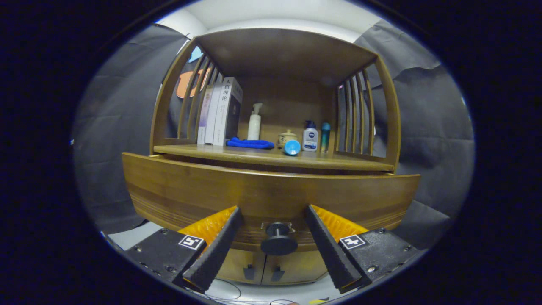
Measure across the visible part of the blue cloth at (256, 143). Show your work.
Physical size ≈ 15.0 cm
Edges: (228, 141), (274, 145)
Size in the image = √((274 - 228)² + (145 - 141)²) = 46 px
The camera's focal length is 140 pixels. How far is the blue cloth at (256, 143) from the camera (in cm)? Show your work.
Depth = focal length · physical size / size in the image = 140 · 15.0 / 46 = 45.7 cm
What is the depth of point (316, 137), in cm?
51.3
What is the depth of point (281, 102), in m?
0.538
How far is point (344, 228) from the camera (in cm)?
8.6
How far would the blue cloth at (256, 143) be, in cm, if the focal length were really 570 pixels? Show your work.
Depth = focal length · physical size / size in the image = 570 · 15.0 / 46 = 185.9 cm
